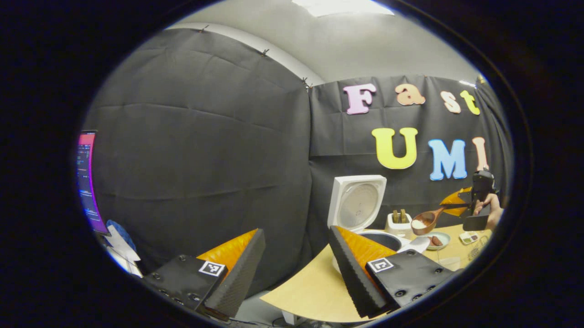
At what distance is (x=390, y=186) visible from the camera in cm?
84.4

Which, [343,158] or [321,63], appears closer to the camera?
[343,158]

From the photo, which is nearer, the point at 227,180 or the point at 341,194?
the point at 341,194

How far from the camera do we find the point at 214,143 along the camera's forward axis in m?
0.608

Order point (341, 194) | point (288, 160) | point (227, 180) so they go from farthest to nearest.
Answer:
1. point (288, 160)
2. point (227, 180)
3. point (341, 194)

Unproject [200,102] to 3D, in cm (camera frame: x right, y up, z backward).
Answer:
(-43.1, 33.8, -53.1)

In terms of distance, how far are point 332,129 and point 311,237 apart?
109.0cm

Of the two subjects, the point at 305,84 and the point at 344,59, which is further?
the point at 344,59

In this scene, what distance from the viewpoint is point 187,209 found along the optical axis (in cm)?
48.2

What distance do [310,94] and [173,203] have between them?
5.135ft

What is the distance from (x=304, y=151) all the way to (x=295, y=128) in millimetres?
230

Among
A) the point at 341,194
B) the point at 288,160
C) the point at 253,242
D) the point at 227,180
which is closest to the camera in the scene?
the point at 253,242

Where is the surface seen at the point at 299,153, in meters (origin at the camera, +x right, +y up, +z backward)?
(0.055, 0.106, -1.165)

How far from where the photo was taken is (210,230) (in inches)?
21.69

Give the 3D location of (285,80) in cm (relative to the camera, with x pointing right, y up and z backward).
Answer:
(-6.0, 84.2, -108.2)

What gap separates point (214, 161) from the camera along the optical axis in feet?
2.001

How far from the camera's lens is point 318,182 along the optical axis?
3.868ft

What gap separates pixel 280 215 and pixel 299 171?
1.396 ft

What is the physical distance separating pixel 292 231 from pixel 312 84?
1736mm

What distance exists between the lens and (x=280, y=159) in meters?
0.990

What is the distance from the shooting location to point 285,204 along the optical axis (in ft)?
3.277

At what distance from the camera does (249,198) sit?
30.09 inches

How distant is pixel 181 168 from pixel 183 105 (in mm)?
318
